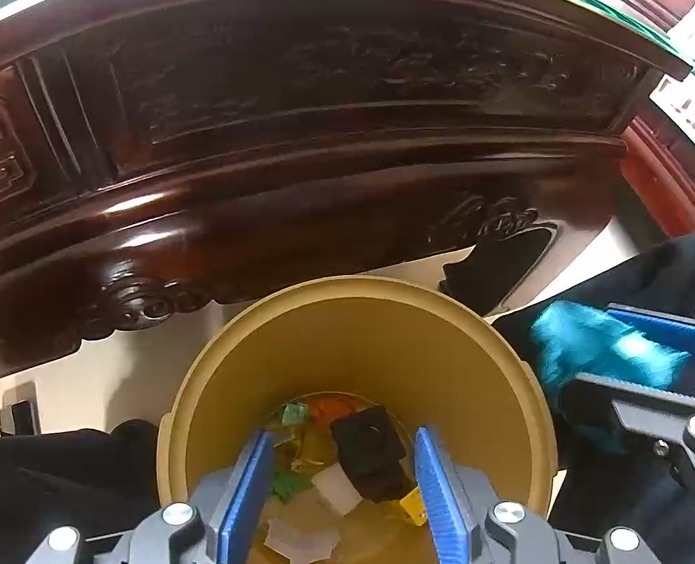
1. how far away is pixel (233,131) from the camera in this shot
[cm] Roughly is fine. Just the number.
21
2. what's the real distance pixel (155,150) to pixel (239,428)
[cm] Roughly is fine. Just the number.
27
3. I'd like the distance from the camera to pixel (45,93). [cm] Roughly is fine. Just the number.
13
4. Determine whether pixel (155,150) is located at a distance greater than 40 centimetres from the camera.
nope
